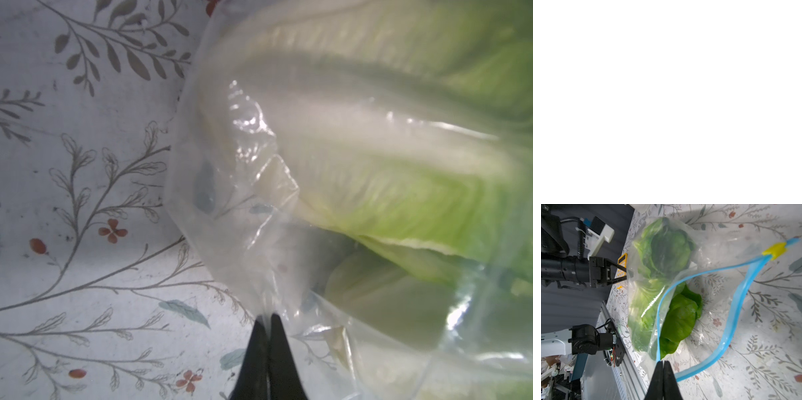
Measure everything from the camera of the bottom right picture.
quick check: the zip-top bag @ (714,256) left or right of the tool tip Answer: right
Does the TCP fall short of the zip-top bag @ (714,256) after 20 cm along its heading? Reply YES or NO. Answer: NO
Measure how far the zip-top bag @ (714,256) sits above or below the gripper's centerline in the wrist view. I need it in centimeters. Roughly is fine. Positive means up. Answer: 7
